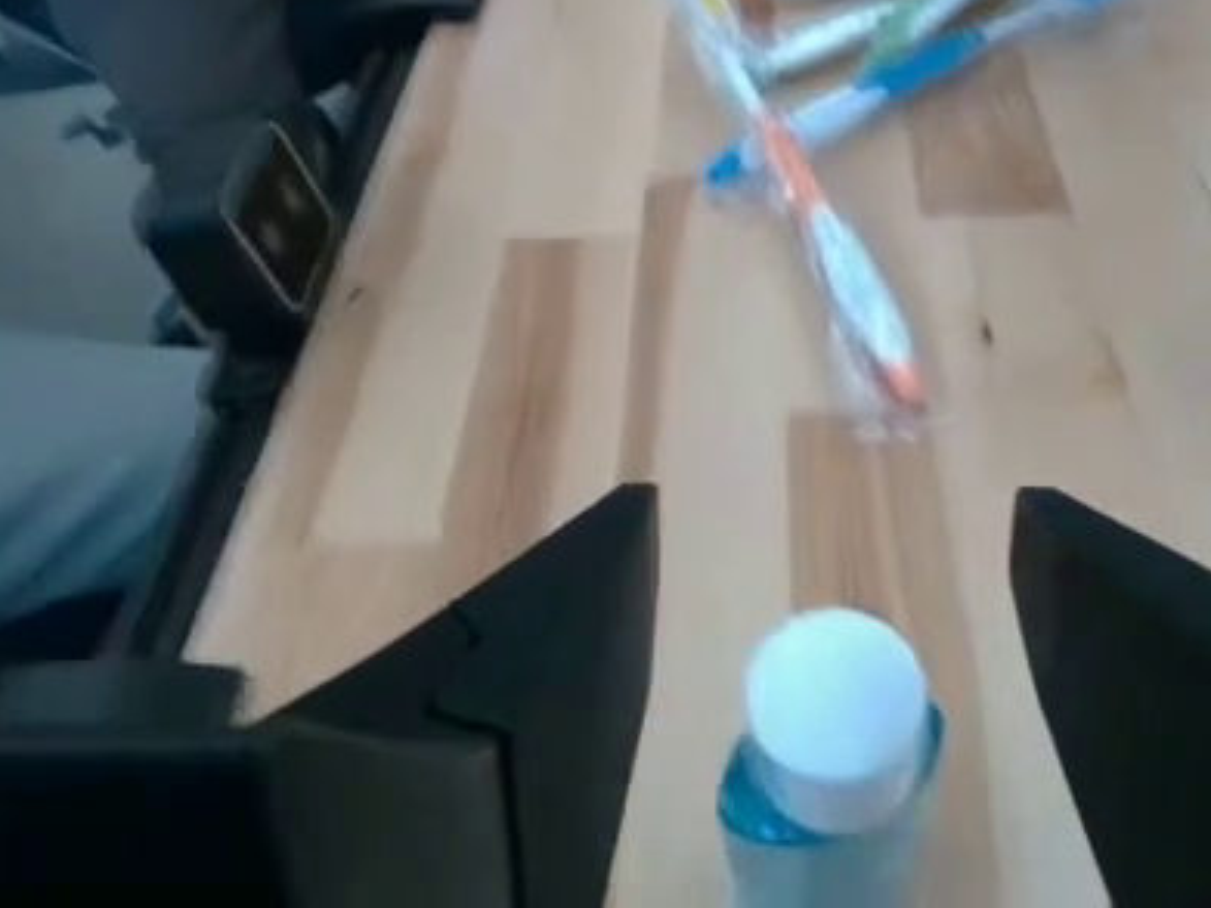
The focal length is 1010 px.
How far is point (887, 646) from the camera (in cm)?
12.8
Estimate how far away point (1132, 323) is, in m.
0.279
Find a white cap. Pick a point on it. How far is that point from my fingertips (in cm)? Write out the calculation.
Where the fingertips would meet: at (837, 526), depth ≈ 10.9 cm
White cap: at (834, 670), depth ≈ 12.6 cm
Forward = object depth − fingertip depth = 12.6 − 10.9 = 1.7 cm
Right of the fingertips ≈ 0.1 cm
Down from the fingertips ≈ 2.1 cm
Total distance = √(forward² + right² + down²) = √(1.7² + 0.1² + 2.1²) = 2.7 cm
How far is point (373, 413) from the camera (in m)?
0.278
